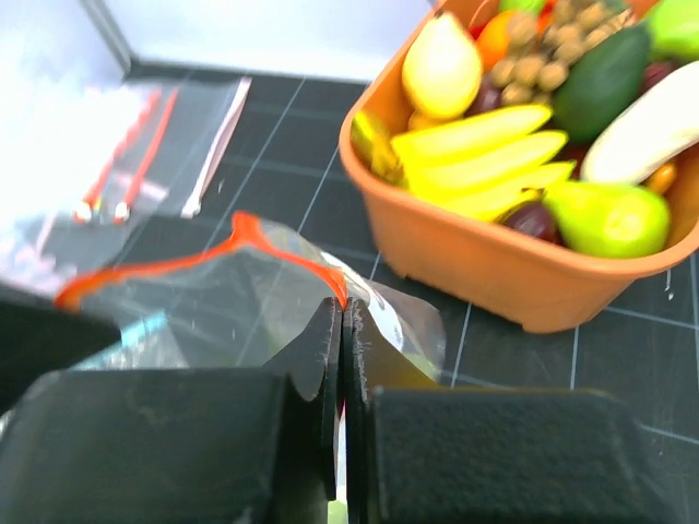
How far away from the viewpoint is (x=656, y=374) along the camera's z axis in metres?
0.386

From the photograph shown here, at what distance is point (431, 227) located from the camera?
322 millimetres

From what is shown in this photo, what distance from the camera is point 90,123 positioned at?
66.1cm

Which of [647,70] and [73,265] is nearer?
[647,70]

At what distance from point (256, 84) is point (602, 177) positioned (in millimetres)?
533

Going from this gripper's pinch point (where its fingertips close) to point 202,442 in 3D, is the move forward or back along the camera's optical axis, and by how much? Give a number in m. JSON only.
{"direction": "back", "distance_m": 0.117}

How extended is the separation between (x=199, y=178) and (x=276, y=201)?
0.123 meters

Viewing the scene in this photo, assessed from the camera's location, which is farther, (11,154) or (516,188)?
(11,154)

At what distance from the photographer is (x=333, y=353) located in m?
0.097

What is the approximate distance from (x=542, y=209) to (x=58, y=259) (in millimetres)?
560

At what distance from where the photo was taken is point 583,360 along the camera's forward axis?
0.400m

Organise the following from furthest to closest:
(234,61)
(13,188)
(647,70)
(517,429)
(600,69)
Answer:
(234,61) → (13,188) → (647,70) → (600,69) → (517,429)

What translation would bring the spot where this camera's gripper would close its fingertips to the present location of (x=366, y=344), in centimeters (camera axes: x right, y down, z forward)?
(0.6, 0.2, -4.8)

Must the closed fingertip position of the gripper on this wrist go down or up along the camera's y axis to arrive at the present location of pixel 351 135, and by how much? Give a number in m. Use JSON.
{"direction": "up", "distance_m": 0.121}

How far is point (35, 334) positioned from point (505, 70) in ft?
1.334

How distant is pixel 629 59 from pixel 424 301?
27.0 centimetres

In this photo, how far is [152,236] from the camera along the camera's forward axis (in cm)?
54.1

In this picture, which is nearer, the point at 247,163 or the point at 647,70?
the point at 647,70

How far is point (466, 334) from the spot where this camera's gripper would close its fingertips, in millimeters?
307

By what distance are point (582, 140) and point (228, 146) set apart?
0.452m

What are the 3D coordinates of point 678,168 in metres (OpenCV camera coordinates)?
(0.270, -0.076, 0.348)

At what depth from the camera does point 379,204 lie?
341 mm

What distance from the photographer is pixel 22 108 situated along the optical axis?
0.639 metres

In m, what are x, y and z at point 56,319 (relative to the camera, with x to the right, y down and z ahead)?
(-0.137, 0.027, 0.196)

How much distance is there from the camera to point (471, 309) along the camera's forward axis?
441 mm

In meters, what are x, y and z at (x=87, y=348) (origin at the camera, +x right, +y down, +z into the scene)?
(-0.132, 0.044, 0.212)

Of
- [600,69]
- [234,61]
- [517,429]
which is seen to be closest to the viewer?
[517,429]
